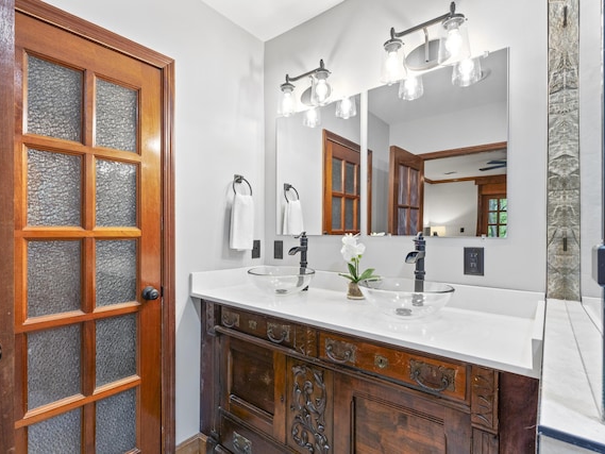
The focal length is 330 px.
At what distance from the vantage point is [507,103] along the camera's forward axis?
1.36 m

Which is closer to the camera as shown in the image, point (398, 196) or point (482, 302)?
point (482, 302)

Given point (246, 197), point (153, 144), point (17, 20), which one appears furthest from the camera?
point (246, 197)

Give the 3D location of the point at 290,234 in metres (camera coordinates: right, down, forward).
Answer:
(-0.07, 0.05, 2.02)

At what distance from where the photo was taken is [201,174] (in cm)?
176

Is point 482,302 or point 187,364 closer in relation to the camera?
point 482,302

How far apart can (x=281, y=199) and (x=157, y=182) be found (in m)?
0.76

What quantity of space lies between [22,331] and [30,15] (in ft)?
3.80

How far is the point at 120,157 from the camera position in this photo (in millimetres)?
1423

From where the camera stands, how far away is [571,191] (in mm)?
1243

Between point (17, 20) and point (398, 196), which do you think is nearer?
point (17, 20)

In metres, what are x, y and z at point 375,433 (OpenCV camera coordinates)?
(0.24, 0.68, 1.09)

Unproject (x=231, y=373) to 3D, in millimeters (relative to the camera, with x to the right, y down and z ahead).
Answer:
(-343, 704, 1559)

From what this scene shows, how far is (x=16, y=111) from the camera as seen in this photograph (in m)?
1.15

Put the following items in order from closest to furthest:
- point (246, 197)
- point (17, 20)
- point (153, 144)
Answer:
point (17, 20), point (153, 144), point (246, 197)

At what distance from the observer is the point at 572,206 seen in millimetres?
1243

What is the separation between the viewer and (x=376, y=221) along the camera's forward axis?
5.60 ft

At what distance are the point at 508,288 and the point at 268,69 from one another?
1.84 metres

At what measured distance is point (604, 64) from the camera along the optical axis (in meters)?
0.55

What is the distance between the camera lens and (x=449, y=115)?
151 cm

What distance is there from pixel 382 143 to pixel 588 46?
0.82 m

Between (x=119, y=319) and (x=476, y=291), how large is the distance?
1560 millimetres

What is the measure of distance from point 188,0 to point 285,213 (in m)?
1.26
